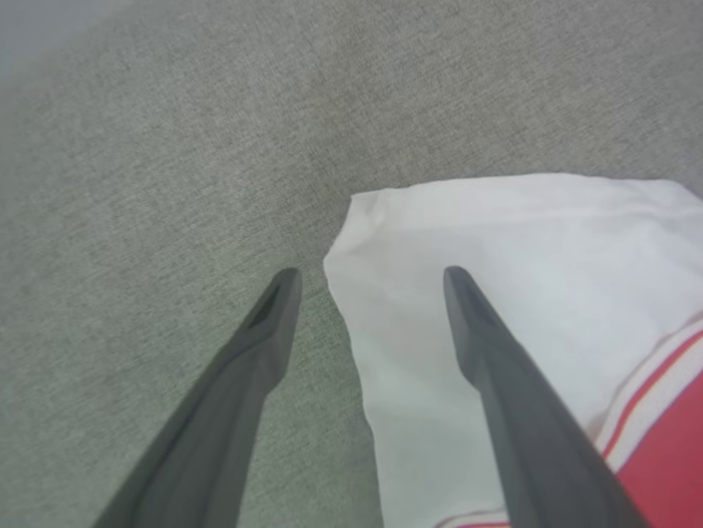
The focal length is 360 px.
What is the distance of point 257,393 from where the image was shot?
7.9 centimetres

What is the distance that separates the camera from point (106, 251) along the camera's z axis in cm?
14.7

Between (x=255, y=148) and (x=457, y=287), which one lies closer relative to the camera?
(x=457, y=287)

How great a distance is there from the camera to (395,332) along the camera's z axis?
132mm

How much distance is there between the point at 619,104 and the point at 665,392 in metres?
0.116

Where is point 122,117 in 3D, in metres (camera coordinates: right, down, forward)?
(-0.095, -0.061, 0.153)

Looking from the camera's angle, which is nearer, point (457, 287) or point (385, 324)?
point (457, 287)

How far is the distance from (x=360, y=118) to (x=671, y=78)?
5.18 inches

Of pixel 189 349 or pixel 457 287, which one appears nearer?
pixel 457 287

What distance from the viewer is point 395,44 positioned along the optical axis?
0.142 meters

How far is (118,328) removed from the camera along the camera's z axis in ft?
0.471

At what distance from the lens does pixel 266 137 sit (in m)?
0.143

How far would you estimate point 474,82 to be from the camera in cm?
13.6

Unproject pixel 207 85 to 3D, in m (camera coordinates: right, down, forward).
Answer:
(-0.059, -0.074, 0.149)

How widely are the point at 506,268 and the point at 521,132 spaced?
5.5cm

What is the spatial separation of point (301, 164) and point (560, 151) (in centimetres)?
10.2

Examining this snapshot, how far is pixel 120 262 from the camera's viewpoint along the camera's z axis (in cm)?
14.6

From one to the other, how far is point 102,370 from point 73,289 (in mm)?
34

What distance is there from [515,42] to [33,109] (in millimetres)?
208

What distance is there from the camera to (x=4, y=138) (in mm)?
159

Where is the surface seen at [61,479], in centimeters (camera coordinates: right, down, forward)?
(-11.0, 8.2, 14.2)
